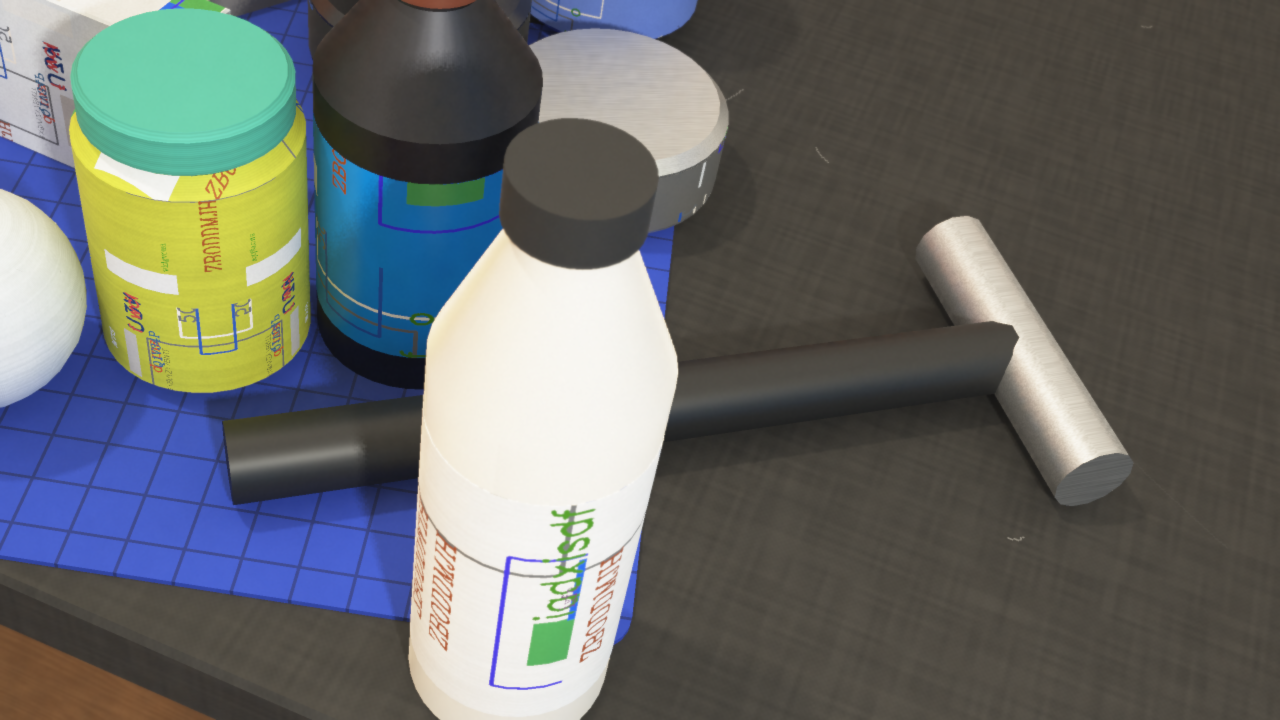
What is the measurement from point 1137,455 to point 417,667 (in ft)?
0.84

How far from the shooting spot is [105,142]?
0.39 m

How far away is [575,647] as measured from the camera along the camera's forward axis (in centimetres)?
37.1

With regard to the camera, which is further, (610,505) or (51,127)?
(51,127)

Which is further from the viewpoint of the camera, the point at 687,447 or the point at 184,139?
the point at 687,447

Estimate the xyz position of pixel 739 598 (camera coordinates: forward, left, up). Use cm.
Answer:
(44.4, -3.0, -7.1)

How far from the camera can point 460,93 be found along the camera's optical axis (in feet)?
1.32

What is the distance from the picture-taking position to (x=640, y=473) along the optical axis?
331 millimetres

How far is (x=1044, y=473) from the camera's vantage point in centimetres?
47.9

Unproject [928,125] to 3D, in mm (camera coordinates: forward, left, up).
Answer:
(615, -119, 96)

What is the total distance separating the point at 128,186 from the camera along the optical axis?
399 mm

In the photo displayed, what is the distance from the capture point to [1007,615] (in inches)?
17.85

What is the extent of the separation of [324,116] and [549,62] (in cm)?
14.7

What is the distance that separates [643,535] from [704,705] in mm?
59

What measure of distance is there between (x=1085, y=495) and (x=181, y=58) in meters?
0.30

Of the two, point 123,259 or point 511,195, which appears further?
point 123,259

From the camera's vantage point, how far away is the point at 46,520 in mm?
425
